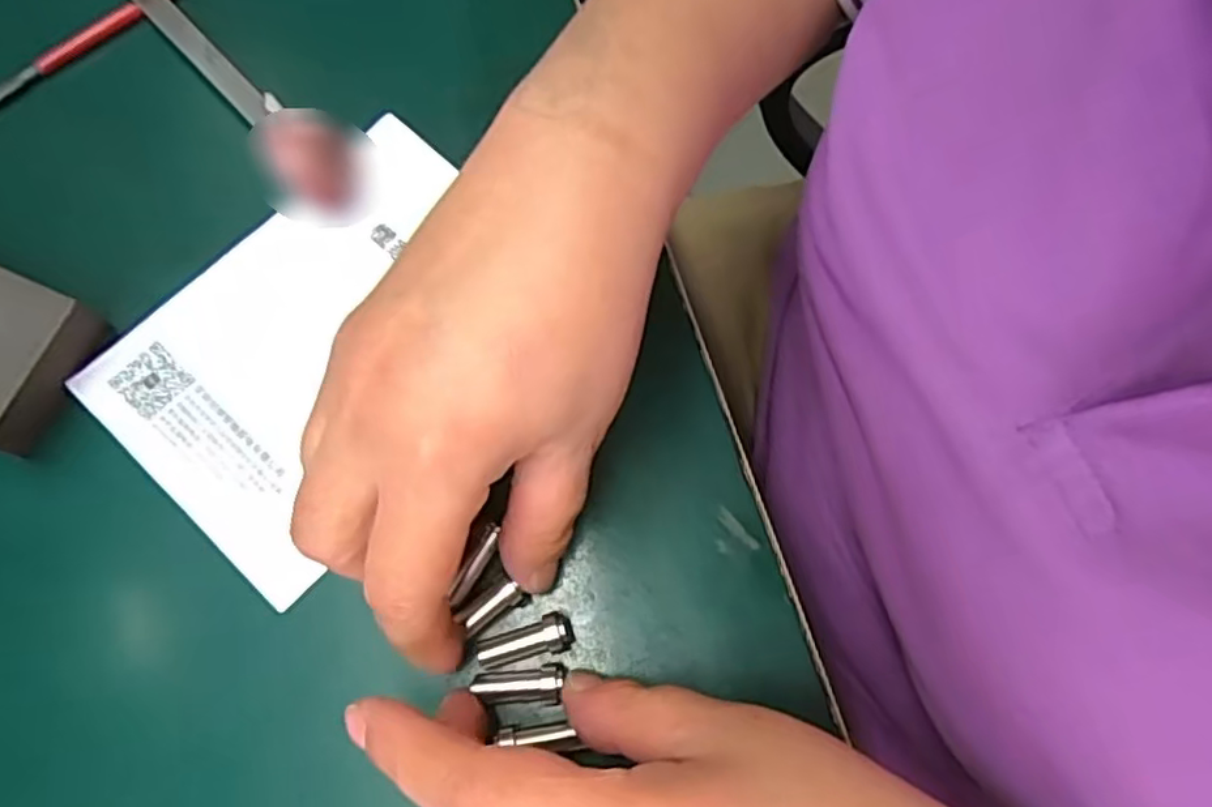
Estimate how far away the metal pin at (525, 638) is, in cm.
23.6
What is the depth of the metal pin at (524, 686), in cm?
23.2
